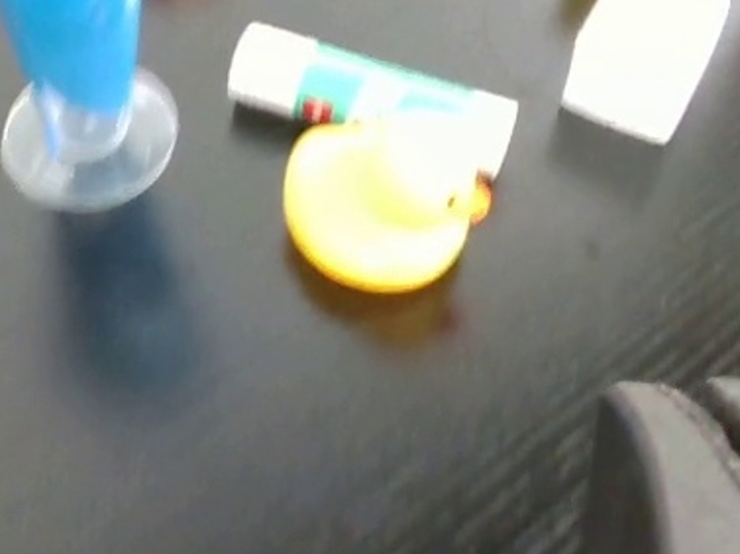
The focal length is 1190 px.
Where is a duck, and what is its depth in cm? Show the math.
Pixel: (381, 193)
Edge pixels: (285, 221), (481, 190)
Apparent size = √((481 - 285)² + (221 - 190)²) = 198 px
Actual size ≈ 5.5 cm
Depth = focal length · actual size / apparent size = 1190 · 5.5 / 198 = 33.1 cm
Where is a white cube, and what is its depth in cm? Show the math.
Pixel: (648, 38)
Edge pixels: (583, 28), (701, 75)
Apparent size = √((701 - 583)² + (75 - 28)²) = 127 px
Actual size ≈ 3.5 cm
Depth = focal length · actual size / apparent size = 1190 · 3.5 / 127 = 32.8 cm
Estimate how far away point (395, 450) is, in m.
0.29
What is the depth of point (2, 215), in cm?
34.6
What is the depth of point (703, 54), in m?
0.34
